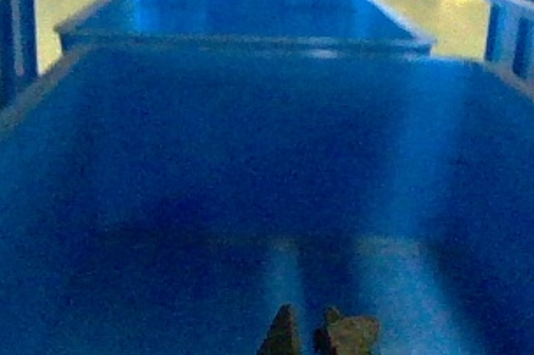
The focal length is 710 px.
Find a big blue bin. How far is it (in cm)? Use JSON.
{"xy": [276, 16], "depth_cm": 96.5}
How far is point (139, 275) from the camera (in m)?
0.533
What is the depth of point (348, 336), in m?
0.092
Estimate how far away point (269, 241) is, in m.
0.584
